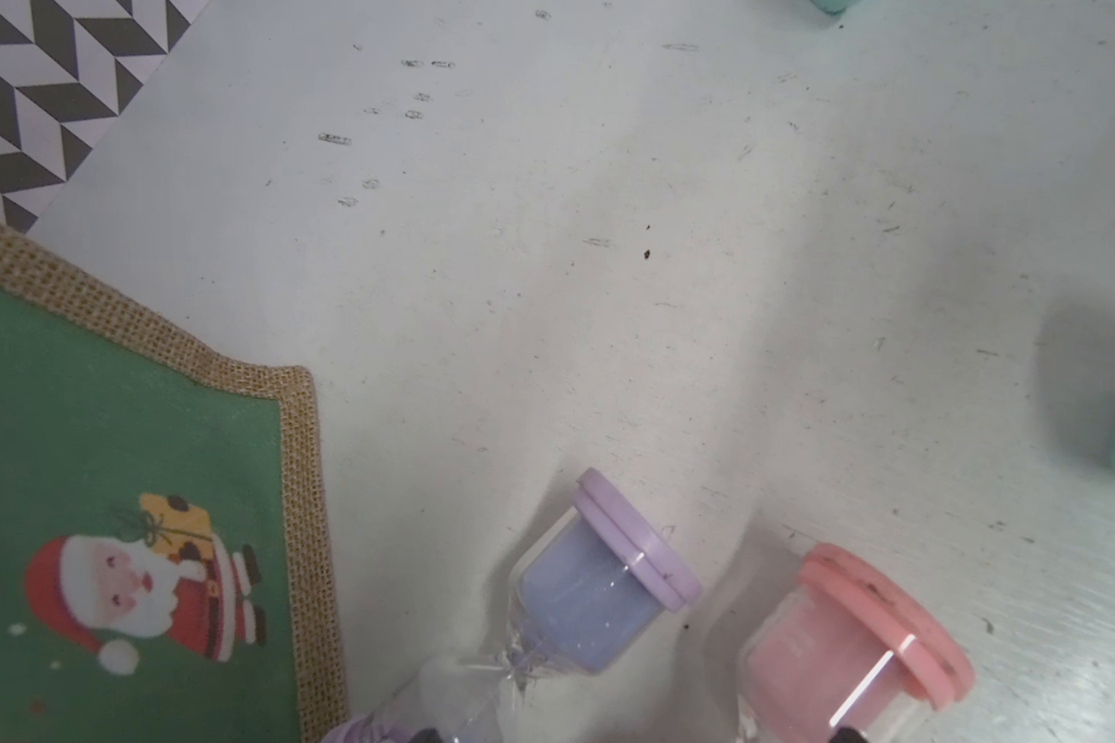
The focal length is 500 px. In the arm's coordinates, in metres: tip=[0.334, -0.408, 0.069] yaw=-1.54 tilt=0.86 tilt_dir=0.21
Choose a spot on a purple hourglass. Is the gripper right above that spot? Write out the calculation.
Purple hourglass: at (592, 589)
Where the gripper would land: (640, 704)
Offset right in the picture ~ -0.007 m
Offset up in the picture ~ 0.026 m
Picture right, in the arm's axes = (cos(yaw), sin(yaw)) = (cos(-1.54), sin(-1.54)) = (0.031, -1.000)
Picture up, in the arm's axes = (-sin(yaw), cos(yaw)) = (1.000, 0.031)
Move = offset right * picture right + offset up * picture up = -0.007 * (0.031, -1.000) + 0.026 * (1.000, 0.031) = (0.026, 0.008) m
Goal = tip + move = (0.334, -0.408) + (0.026, 0.008) = (0.360, -0.400) m
Length of the move = sqrt(0.026**2 + 0.008**2) = 0.027 m
Lined up (within 0.02 m)? 0.027 >= 0.02, so no
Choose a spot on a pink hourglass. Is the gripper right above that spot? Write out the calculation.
Pink hourglass: at (832, 659)
Where the gripper would land: (640, 704)
Offset right in the picture ~ 0.048 m
Offset up in the picture ~ 0.012 m
Picture right, in the arm's axes = (cos(yaw), sin(yaw)) = (cos(-1.54), sin(-1.54)) = (0.031, -1.000)
Picture up, in the arm's axes = (-sin(yaw), cos(yaw)) = (1.000, 0.031)
Move = offset right * picture right + offset up * picture up = 0.048 * (0.031, -1.000) + 0.012 * (1.000, 0.031) = (0.013, -0.048) m
Goal = tip + move = (0.334, -0.408) + (0.013, -0.048) = (0.347, -0.456) m
Length of the move = sqrt(0.013**2 + (-0.048)**2) = 0.050 m
Lined up (within 0.02 m)? 0.050 >= 0.02, so no
